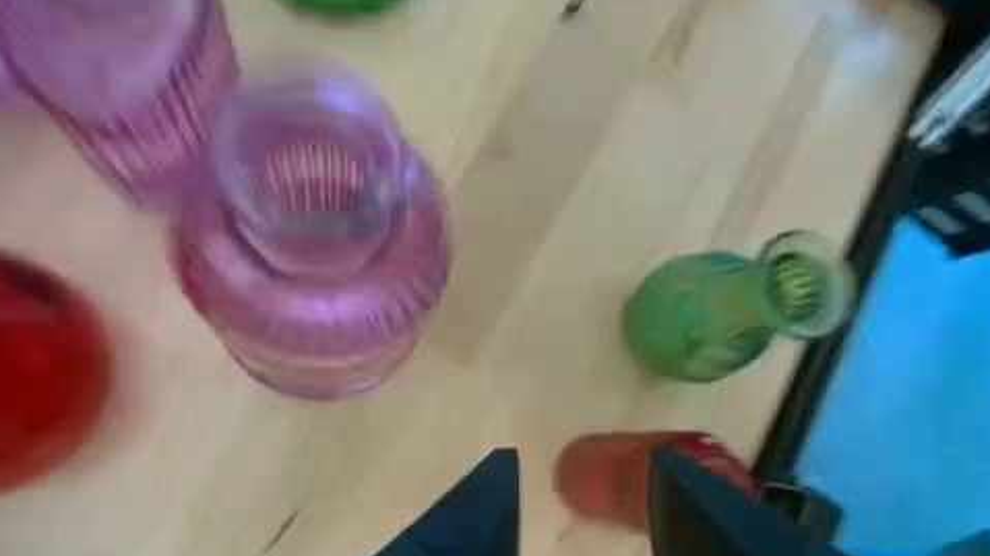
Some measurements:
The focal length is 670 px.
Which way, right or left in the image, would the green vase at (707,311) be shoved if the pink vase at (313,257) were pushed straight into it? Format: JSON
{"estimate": "right"}
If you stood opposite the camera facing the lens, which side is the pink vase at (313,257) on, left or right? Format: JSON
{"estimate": "right"}
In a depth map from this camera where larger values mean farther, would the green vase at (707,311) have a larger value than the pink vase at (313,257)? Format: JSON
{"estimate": "yes"}
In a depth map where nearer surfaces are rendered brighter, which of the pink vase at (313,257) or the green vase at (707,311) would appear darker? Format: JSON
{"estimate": "the green vase"}
